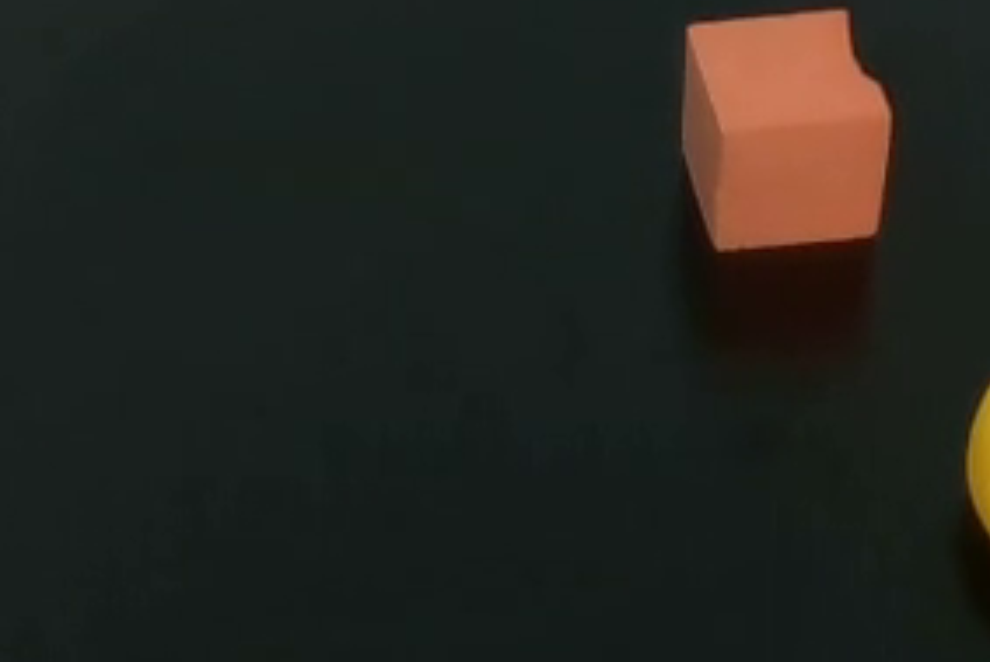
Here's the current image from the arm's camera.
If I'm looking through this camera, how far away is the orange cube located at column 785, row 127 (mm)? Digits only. 468
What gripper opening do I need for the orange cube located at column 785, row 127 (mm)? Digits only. 48
